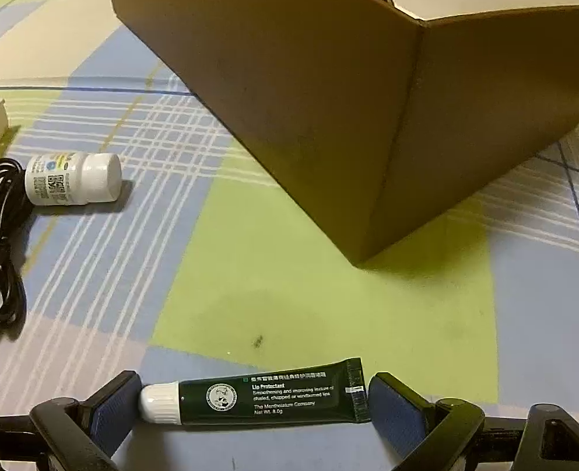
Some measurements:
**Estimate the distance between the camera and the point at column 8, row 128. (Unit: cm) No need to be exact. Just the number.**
26

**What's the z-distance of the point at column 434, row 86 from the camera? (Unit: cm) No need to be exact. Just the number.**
13

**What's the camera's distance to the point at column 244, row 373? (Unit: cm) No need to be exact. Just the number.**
16

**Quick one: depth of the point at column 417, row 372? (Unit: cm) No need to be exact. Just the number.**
17

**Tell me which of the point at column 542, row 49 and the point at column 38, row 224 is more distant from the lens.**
point at column 38, row 224

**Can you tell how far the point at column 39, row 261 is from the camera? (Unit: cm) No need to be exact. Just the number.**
19

